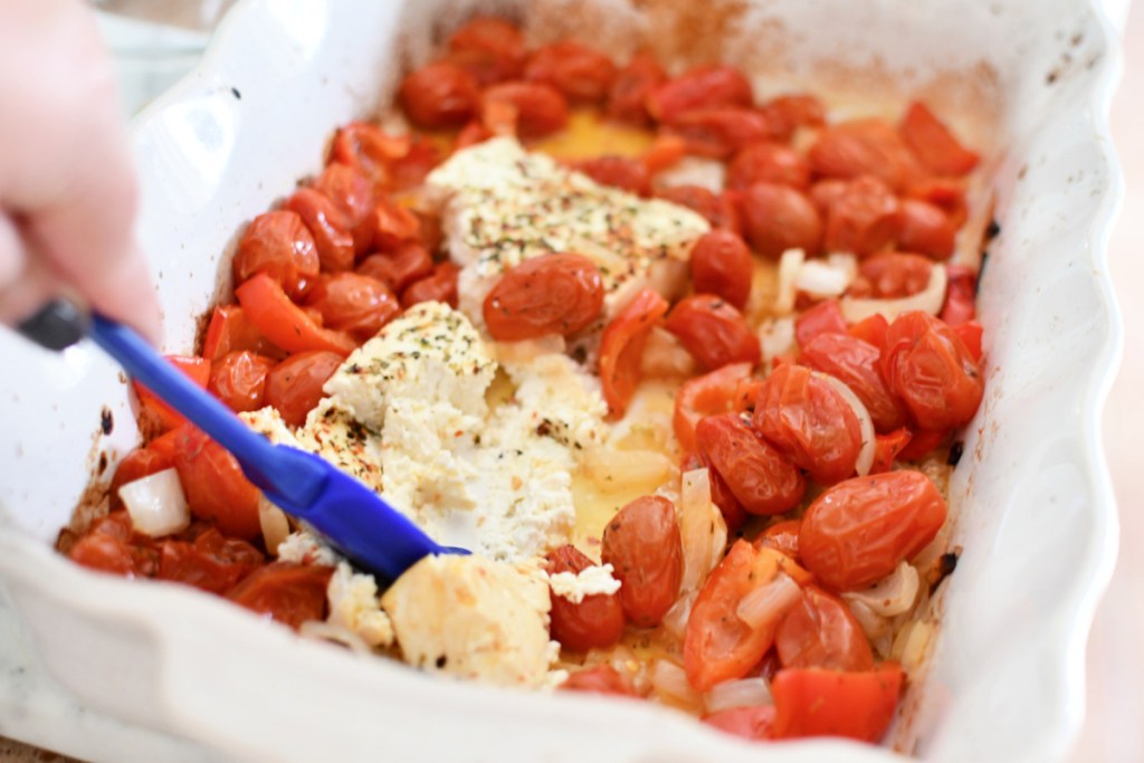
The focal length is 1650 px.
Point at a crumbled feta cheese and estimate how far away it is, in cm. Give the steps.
Pixel: (555, 220)
Edge pixels: (431, 197), (689, 249)
Span in the image = √((689 − 431)² + (249 − 197)²) = 263 px
Physical span ≈ 7.2 cm
Depth = focal length × physical span ÷ span in the image = 1650 × 7.2 ÷ 263 = 45.2 cm
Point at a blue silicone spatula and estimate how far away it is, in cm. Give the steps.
Pixel: (256, 455)
Edge pixels: (47, 306), (415, 561)
Span in the image = √((415 − 47)² + (561 − 306)²) = 448 px
Physical span ≈ 8.9 cm
Depth = focal length × physical span ÷ span in the image = 1650 × 8.9 ÷ 448 = 32.8 cm
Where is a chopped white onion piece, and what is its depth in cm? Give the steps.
Pixel: (699, 528)
Edge pixels: (698, 469), (698, 589)
Span in the image = 589 − 469 = 120 px
Physical span ≈ 2.7 cm
Depth = focal length × physical span ÷ span in the image = 1650 × 2.7 ÷ 120 = 37.1 cm
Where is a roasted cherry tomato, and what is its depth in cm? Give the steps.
Pixel: (869, 527)
Edge pixels: (803, 562), (938, 492)
Span in the image = √((938 − 803)² + (562 − 492)²) = 152 px
Physical span ≈ 3.3 cm
Depth = focal length × physical span ÷ span in the image = 1650 × 3.3 ÷ 152 = 35.8 cm
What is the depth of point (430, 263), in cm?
44.9
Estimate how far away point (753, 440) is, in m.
0.385
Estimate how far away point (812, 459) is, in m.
0.380
